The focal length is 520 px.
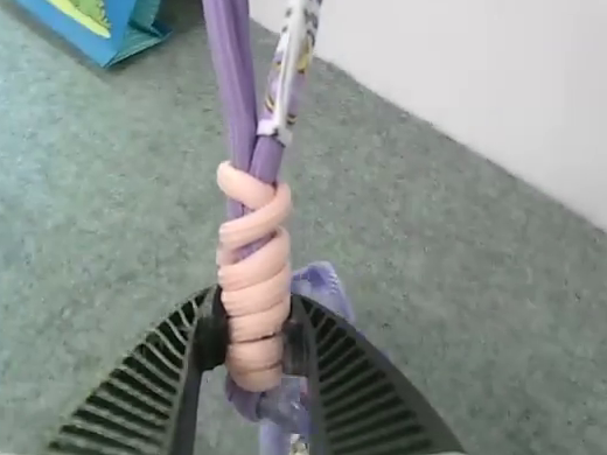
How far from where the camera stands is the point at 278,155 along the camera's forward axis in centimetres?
10.8

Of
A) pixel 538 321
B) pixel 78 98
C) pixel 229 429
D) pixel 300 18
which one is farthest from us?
pixel 78 98

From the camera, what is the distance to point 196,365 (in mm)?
106

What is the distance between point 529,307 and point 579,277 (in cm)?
5.5

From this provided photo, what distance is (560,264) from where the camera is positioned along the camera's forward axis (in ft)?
1.43

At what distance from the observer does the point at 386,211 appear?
17.57 inches

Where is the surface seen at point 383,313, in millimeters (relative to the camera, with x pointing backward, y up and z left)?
(-400, -65, -60)

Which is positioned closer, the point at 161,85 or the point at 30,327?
the point at 30,327

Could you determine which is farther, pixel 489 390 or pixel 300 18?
pixel 489 390

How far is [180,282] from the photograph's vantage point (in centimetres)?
39.5

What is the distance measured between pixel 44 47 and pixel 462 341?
465 millimetres

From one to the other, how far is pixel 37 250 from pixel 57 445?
0.36 metres

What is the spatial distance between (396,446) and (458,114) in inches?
17.16

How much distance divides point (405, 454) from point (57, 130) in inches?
17.98

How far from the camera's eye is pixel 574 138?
0.42 m

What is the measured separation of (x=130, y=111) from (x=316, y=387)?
43.3cm

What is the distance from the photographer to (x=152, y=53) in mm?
515

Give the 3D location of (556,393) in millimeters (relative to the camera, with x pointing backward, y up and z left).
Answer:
(-382, -118, -180)

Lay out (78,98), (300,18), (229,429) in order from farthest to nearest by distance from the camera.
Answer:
(78,98)
(229,429)
(300,18)

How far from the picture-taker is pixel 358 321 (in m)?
0.39

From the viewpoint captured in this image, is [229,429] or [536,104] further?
[536,104]

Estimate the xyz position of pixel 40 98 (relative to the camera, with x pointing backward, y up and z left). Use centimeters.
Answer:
(-47.3, 11.7, 23.8)

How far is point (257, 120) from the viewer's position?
11.0cm
